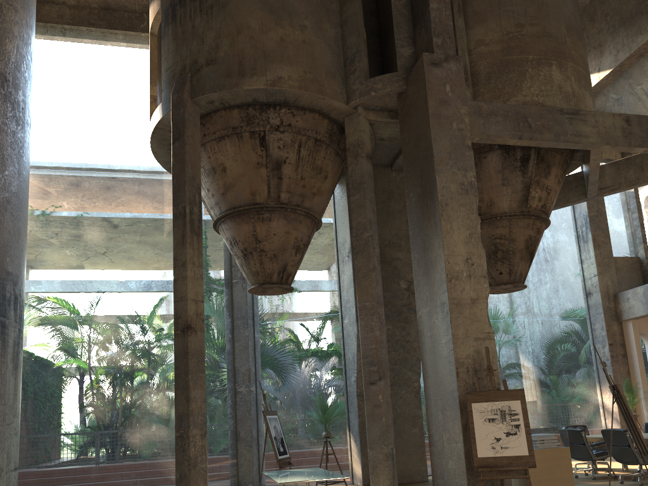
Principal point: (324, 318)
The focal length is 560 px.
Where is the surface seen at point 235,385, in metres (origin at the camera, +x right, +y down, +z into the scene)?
(-1.94, 1.47, 12.19)

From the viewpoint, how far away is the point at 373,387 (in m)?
8.54

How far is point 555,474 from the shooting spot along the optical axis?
773 centimetres

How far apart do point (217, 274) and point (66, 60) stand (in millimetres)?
36522

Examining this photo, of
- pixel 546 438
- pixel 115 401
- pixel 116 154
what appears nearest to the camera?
pixel 116 154

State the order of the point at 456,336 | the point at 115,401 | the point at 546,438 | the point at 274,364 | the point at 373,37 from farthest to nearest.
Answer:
the point at 274,364, the point at 115,401, the point at 546,438, the point at 373,37, the point at 456,336

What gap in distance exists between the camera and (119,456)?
37.6 metres

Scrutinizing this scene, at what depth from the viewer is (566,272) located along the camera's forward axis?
2254 inches

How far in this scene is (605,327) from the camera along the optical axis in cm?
1407

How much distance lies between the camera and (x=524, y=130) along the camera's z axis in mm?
9325

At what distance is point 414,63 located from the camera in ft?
28.8

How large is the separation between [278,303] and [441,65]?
173 feet

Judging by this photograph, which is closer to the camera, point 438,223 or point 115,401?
point 438,223

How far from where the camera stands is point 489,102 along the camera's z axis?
30.4 ft

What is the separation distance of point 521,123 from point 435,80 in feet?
7.02

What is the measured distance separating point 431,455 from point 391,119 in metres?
5.61

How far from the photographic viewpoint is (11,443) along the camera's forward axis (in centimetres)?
784

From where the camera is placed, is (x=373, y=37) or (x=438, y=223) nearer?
(x=438, y=223)

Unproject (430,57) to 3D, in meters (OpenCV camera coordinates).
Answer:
(1.56, -3.81, 8.12)

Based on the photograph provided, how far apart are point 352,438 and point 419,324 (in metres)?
3.75

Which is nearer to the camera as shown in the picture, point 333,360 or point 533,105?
point 533,105

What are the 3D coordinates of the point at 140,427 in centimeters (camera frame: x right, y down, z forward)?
(-1304, 775, 3943)

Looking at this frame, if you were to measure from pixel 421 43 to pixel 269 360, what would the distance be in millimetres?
35358
